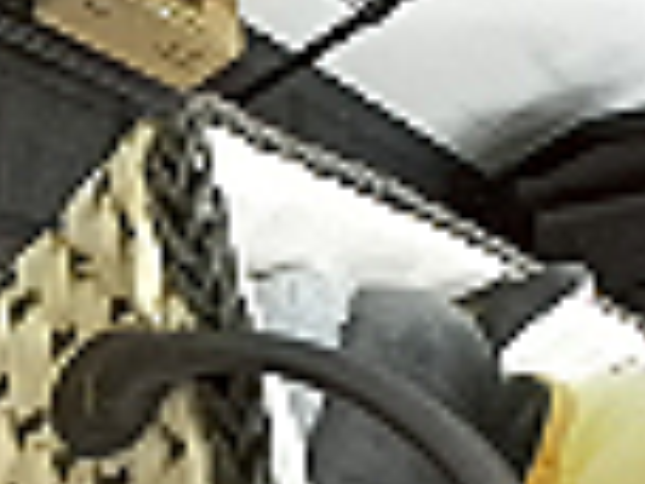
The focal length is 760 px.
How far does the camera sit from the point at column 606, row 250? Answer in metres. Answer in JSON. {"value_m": 1.69}
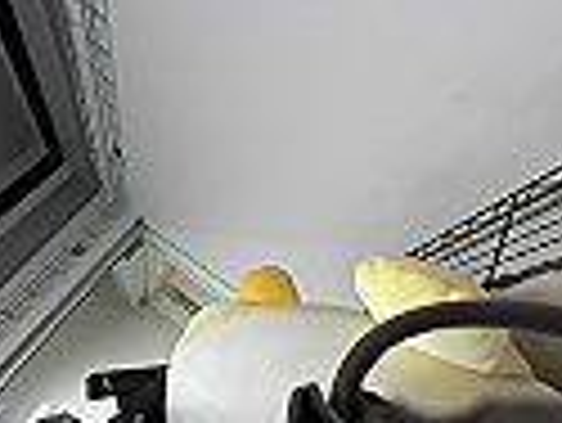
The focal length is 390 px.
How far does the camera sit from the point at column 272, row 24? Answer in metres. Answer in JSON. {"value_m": 0.57}
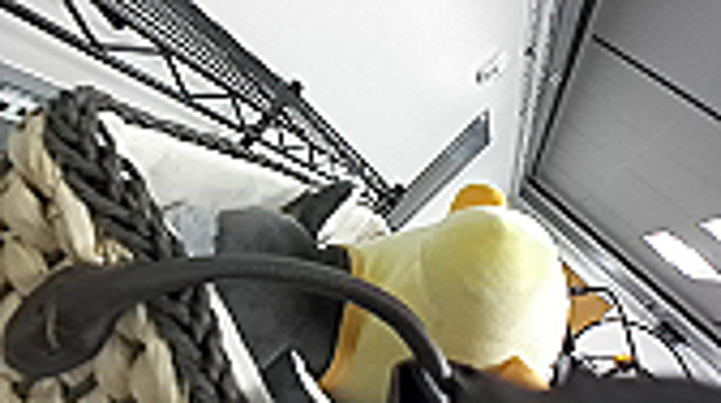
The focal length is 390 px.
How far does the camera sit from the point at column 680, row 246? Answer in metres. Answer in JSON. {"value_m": 2.93}
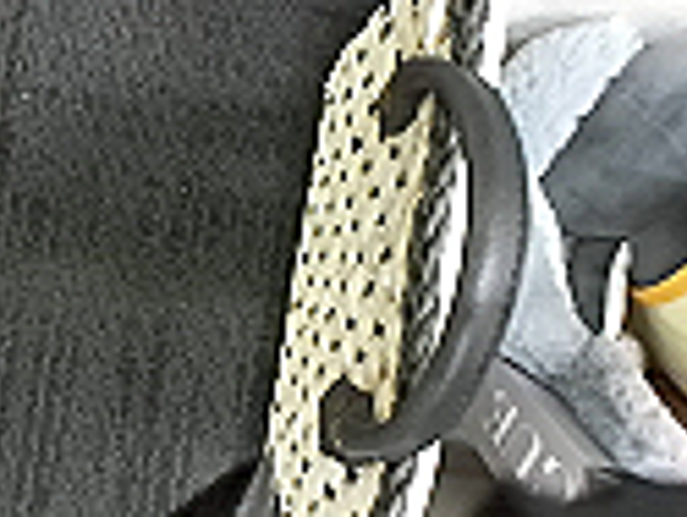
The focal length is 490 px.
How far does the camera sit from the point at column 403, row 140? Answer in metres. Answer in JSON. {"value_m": 0.20}
